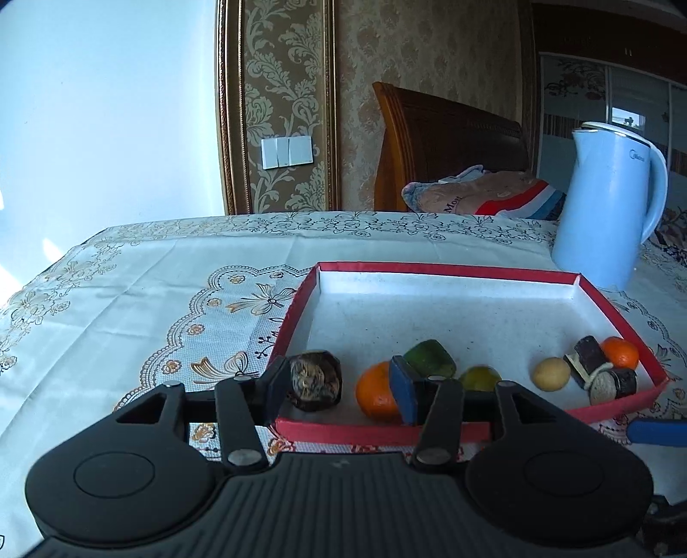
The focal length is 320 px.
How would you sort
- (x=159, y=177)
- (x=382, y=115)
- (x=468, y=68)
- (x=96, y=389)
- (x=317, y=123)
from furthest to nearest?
(x=468, y=68), (x=382, y=115), (x=317, y=123), (x=159, y=177), (x=96, y=389)

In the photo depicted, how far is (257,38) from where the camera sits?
676 mm

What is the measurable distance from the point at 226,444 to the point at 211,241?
18.53 inches

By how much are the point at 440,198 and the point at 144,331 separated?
101.8 cm

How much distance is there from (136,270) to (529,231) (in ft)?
2.230

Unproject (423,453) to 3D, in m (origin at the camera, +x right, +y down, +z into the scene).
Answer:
(0.018, 0.036, 0.061)

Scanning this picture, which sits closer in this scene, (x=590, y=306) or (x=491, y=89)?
(x=590, y=306)

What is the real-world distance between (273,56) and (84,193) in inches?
25.08

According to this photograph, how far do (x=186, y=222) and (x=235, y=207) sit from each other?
27.0 cm

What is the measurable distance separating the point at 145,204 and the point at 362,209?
829 mm

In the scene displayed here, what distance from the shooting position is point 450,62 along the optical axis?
4.402 feet

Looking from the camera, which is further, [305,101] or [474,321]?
[305,101]

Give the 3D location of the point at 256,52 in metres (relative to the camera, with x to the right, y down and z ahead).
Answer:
(-0.230, -0.644, 0.696)

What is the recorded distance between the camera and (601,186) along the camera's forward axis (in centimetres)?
31.4

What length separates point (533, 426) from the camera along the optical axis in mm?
62

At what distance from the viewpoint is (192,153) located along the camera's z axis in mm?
738

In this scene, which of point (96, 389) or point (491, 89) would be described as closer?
point (96, 389)

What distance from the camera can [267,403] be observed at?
9.9cm

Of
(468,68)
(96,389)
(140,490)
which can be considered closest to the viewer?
(140,490)

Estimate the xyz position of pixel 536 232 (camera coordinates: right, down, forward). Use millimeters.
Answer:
(379, -102, 532)

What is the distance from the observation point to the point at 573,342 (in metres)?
0.250

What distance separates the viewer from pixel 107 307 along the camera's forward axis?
12.30 inches

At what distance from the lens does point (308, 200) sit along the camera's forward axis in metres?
1.017
